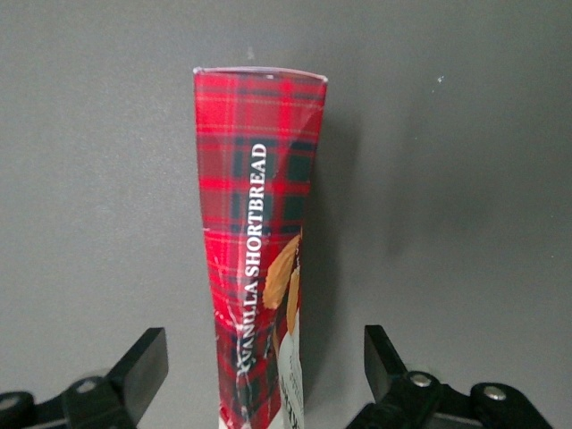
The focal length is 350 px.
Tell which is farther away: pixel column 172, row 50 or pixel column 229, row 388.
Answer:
pixel column 172, row 50
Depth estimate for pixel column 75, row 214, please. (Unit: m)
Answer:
0.211
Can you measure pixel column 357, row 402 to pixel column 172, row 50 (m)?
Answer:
0.264
